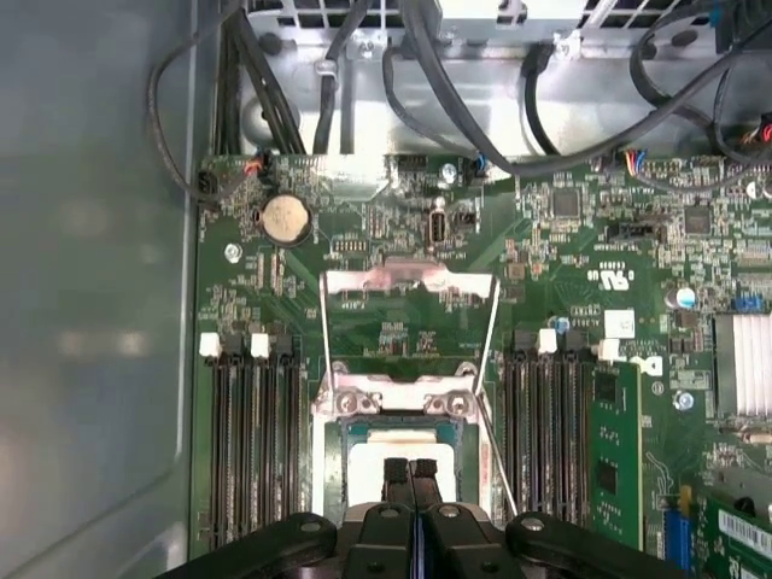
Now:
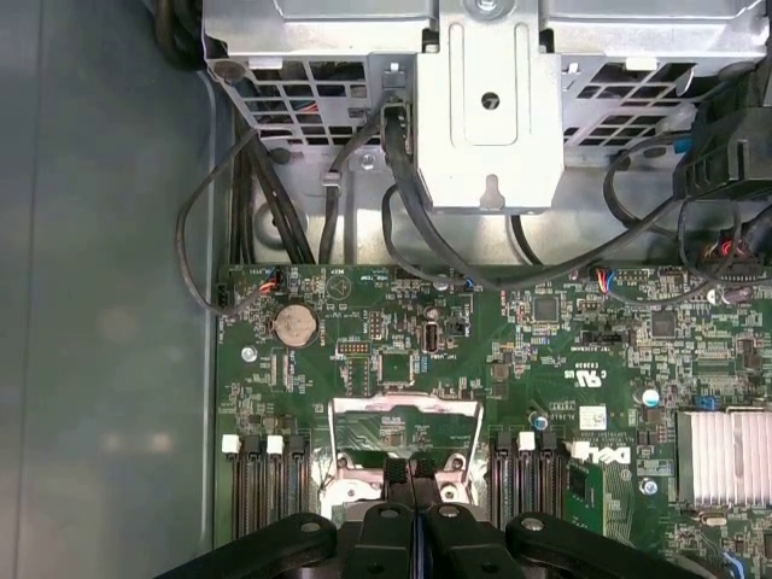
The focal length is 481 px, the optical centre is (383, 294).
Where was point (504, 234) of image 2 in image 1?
[518, 125]
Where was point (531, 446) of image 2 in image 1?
[552, 348]
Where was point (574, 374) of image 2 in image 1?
[598, 275]
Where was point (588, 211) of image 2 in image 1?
[610, 103]
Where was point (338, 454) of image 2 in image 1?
[332, 363]
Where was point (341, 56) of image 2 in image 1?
out of view
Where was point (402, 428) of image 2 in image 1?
[404, 335]
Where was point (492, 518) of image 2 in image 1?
[508, 437]
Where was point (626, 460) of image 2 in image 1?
[658, 371]
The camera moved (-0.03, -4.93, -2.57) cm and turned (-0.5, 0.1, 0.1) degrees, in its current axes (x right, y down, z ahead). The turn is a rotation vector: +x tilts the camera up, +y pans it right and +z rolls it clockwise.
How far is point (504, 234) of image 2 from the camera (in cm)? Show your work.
Same point in image 1: (518, 125)
Lens distortion: small
Without the rotation = (518, 125) rotated by (0.5, -0.1, -0.1) degrees = (517, 120)
Disparity in y = 120 - 234 = -114 px
Pixels from centre = 120 - 294 = -174 px
Depth = (focal length * move down - pixels from centre * move ahead) / disparity = (481 * (-4.93) - (-174) * (-2.57)) / (-114) = (-2371.33 - 447.18) / (-114) = -2818.51 / (-114) = 24.7 cm
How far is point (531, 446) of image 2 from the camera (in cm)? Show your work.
Same point in image 1: (552, 348)
Lens distortion: small
Without the rotation = (552, 348) rotated by (0.5, -0.1, -0.1) degrees = (551, 343)
Disparity in y = 343 - 446 = -103 px
Pixels from centre = 343 - 294 = 49 px
Depth = (focal length * move down - pixels from centre * move ahead) / disparity = (481 * (-4.93) - 49 * (-2.57)) / (-103) = (-2371.33 - (-125.93)) / (-103) = -2245.4 / (-103) = 21.8 cm
